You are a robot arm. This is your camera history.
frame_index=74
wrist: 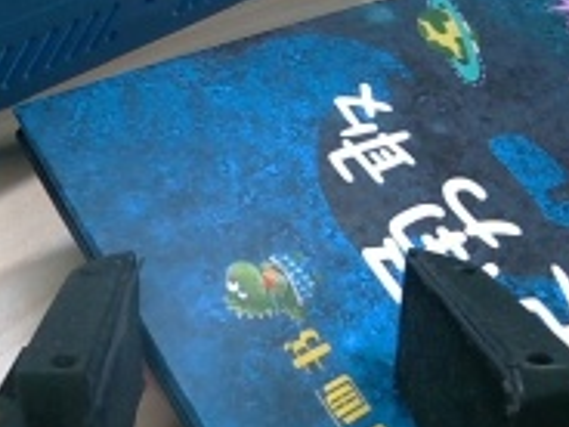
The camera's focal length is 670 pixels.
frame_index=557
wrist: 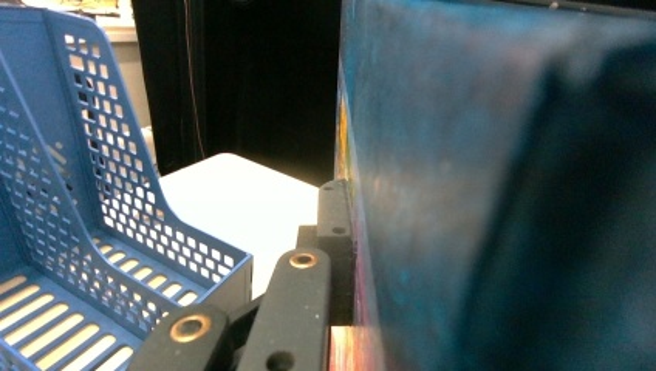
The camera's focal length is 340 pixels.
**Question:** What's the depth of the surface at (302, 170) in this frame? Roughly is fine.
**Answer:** Approx. 1530 mm

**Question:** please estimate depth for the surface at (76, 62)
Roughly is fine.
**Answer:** Approx. 346 mm

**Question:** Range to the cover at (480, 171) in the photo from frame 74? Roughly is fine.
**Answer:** Approx. 145 mm

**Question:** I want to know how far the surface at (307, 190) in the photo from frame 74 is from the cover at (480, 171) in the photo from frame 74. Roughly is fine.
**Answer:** Approx. 41 mm

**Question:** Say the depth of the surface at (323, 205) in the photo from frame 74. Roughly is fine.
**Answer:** Approx. 124 mm

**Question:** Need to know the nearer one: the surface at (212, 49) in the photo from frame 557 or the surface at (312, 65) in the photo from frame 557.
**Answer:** The surface at (312, 65) in the photo from frame 557

